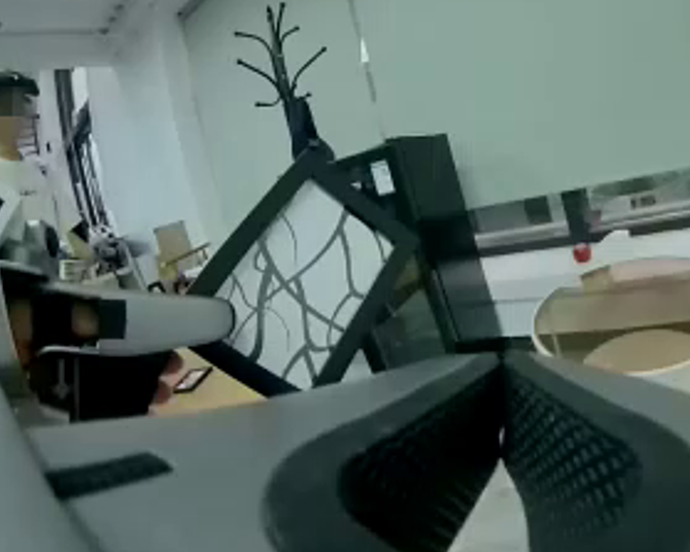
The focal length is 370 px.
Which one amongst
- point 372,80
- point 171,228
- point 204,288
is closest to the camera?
point 204,288

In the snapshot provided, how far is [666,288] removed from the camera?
93.2 cm

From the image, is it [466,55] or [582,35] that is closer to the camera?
[582,35]

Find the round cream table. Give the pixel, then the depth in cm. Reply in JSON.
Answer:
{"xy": [644, 315], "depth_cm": 102.9}

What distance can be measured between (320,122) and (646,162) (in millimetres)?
1714

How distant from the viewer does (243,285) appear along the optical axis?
0.268 metres

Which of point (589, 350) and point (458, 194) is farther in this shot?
point (458, 194)

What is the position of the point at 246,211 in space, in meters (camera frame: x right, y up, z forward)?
(-0.737, 0.448, 2.923)

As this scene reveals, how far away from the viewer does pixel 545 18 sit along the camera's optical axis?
1.066 meters

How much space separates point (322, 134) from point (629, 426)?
87.05 inches

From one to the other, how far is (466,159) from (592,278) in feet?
2.611

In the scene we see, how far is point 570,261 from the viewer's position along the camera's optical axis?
1.352 meters

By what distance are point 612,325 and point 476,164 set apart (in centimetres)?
90.3

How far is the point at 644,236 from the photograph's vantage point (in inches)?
48.11

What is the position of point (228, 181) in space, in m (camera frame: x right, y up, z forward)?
(-0.898, 0.666, 2.951)

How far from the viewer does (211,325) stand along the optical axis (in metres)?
0.239

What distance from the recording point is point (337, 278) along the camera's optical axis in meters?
0.289

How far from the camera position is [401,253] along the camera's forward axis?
0.982ft
